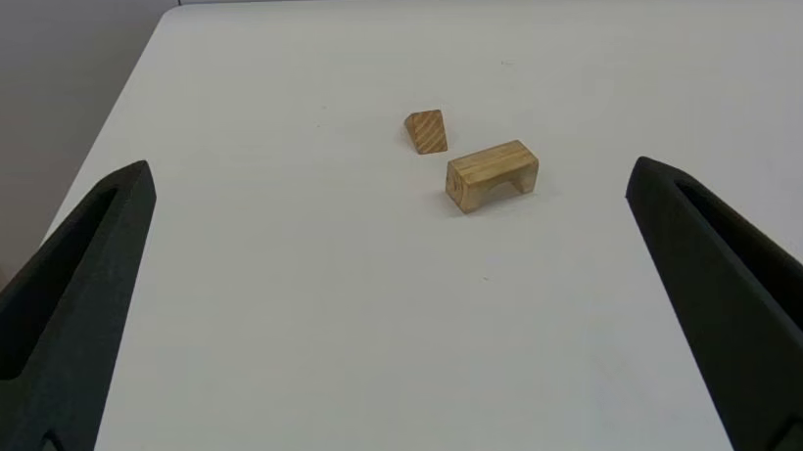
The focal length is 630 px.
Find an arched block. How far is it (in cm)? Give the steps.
Position in the image: (492, 174)
Opposite edges: (445, 191), (537, 160)
Apparent size = √((537 - 445)² + (191 - 160)²) = 97 px
True size ≈ 6.9 cm
Depth = focal length × true size / apparent size = 630 × 6.9 / 97 = 44.8 cm
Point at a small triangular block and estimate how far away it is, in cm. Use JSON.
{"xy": [426, 132], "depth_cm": 51.2}
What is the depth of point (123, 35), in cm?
78.4
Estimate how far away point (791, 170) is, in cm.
48.4
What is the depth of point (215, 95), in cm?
58.6
